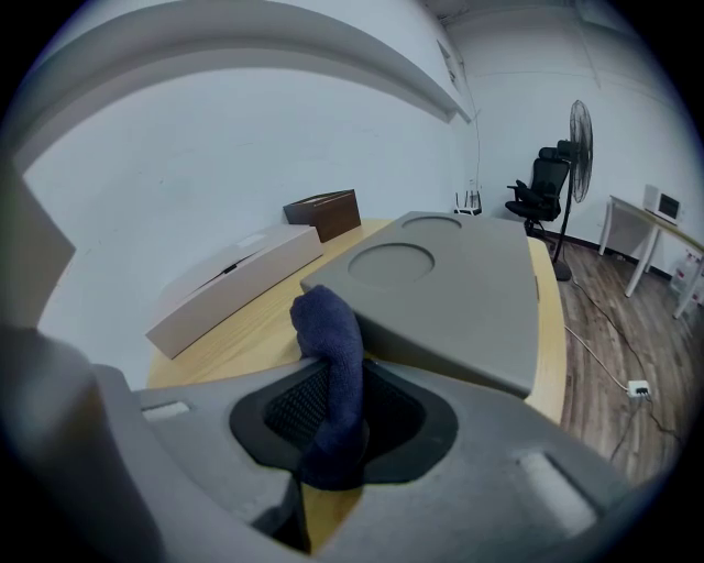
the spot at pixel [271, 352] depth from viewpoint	16 cm
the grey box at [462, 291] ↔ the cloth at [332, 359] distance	10 cm
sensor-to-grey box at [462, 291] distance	10 cm
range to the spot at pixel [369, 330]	11 cm
